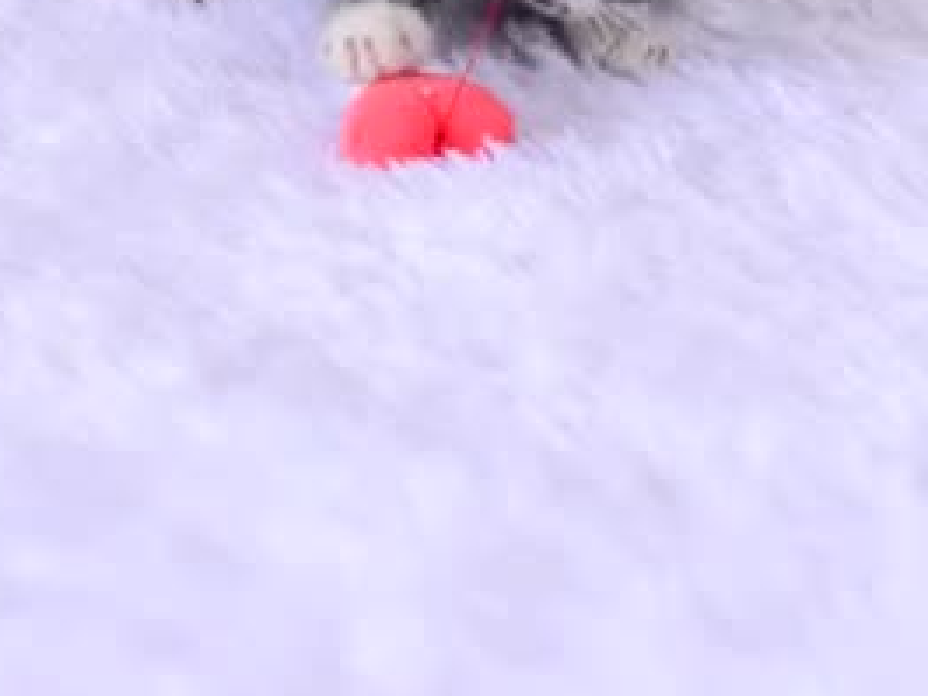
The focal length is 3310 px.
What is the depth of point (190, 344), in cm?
66.6
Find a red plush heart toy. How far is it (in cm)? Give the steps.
Pixel: (421, 120)
Edges: (344, 127), (509, 113)
Size in the image = sqrt((509 - 344)**2 + (127 - 113)**2) = 166 px
Real size ~ 3.7 cm
Depth = focal length * real size / size in the image = 3310 * 3.7 / 166 = 73.8 cm
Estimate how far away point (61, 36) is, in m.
0.806
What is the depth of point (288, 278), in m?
0.692
